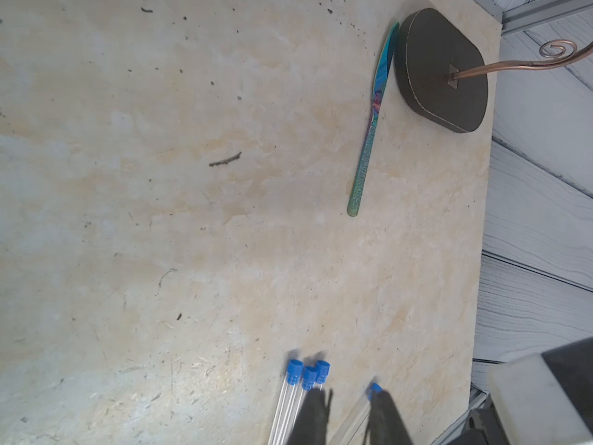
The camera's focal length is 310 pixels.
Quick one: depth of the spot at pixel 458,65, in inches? Approximately 16.4 inches.
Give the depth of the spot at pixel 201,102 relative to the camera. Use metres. 0.256 metres.
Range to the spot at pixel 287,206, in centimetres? About 31.1 centimetres from the camera.
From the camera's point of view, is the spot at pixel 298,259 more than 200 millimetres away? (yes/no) yes
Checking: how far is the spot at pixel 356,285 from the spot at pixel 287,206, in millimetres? I'd say 139 millimetres.
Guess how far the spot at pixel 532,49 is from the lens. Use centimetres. It's roughly 52.8 centimetres from the lens.
